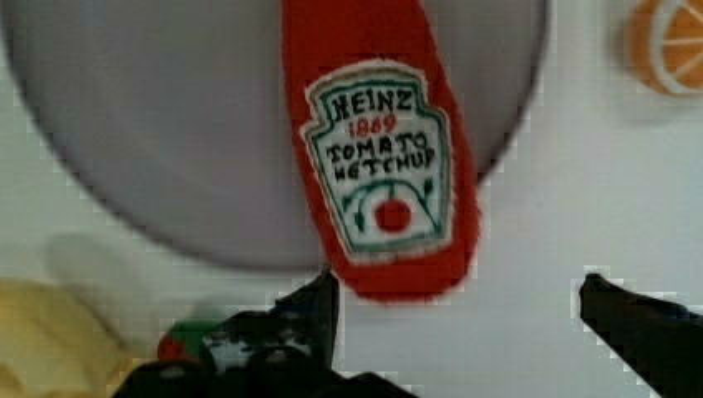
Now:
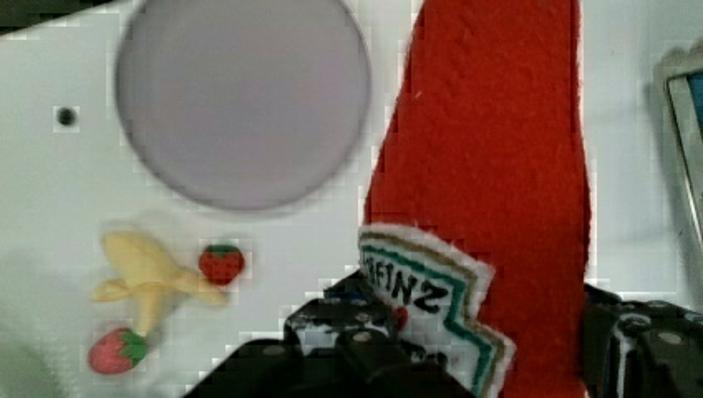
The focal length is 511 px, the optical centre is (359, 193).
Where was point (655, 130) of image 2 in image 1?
out of view
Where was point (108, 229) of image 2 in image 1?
out of view
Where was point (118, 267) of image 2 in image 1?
out of view
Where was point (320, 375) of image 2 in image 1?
on the gripper
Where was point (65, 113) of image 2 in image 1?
out of view
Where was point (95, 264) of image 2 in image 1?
out of view
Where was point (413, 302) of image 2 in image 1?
moved
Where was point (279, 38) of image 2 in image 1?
out of view
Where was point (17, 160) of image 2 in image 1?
out of view
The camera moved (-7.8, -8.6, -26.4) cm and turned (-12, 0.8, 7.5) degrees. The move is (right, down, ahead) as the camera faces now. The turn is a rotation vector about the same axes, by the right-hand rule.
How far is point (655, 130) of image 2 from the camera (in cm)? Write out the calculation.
In image 1: out of view, so can't triangulate
Depth by eye ≈ 50.0 cm
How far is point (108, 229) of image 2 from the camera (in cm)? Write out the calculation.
In image 1: out of view, so can't triangulate
Depth by eye ≈ 48.8 cm
